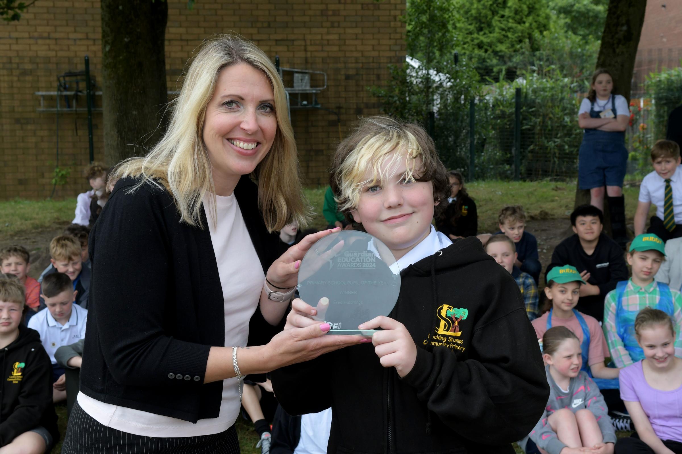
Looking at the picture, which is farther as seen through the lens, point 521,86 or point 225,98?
point 521,86

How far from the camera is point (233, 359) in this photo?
1.71 m

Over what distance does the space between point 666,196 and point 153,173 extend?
5.67m

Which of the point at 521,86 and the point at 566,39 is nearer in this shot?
the point at 521,86

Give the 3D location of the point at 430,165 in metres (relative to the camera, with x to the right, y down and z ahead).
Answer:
(0.25, -0.18, 1.80)

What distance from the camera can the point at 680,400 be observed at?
3.84 m

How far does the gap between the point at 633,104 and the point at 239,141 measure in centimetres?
1434

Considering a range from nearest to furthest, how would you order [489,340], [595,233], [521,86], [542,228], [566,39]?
[489,340] → [595,233] → [542,228] → [521,86] → [566,39]

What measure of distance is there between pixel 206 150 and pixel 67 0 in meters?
11.7

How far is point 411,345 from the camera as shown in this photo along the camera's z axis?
5.06 ft

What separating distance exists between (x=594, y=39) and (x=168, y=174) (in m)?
29.7

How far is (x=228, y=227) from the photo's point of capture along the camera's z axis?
1970mm

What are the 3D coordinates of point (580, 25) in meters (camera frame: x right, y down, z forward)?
(12.03, -10.13, 31.55)

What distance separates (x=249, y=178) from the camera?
221 cm

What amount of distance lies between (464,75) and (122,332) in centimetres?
1162

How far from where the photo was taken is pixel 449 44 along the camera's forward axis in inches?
481

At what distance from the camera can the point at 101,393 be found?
178cm

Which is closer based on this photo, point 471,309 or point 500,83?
point 471,309

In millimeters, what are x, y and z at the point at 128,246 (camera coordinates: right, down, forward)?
(-574, 53, 1699)

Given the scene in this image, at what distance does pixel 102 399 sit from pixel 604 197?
7040 millimetres

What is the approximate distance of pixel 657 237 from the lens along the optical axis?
17.0ft

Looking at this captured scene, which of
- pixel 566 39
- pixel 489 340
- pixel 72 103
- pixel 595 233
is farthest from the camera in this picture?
pixel 566 39

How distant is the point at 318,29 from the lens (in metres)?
12.3
